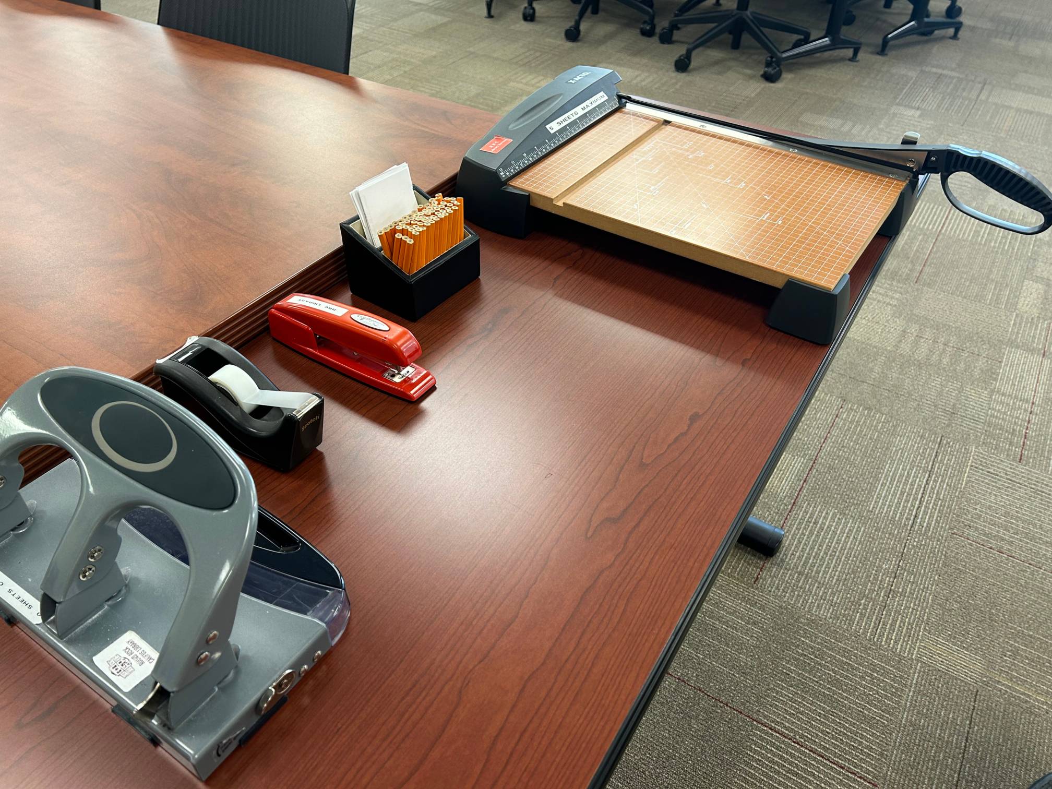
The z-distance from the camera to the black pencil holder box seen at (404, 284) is 1.098 meters.
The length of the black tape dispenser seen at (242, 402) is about 0.160 meters.
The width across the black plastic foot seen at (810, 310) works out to 0.089 meters.
